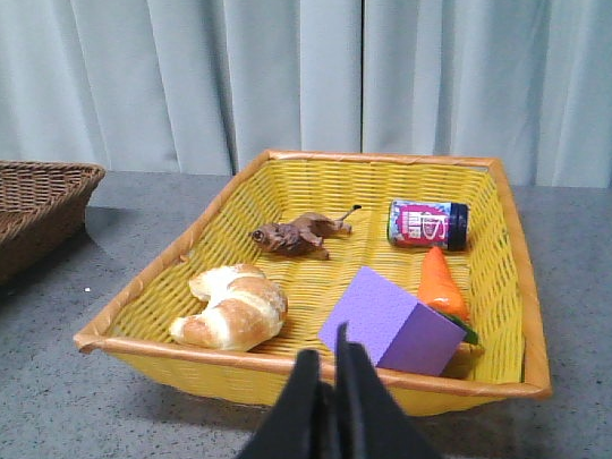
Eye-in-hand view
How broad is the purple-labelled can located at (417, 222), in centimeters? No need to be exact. 4
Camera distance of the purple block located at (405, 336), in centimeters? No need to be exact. 34
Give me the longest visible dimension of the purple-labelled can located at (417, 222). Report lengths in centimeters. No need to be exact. 8
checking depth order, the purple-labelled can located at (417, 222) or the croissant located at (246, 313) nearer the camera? croissant
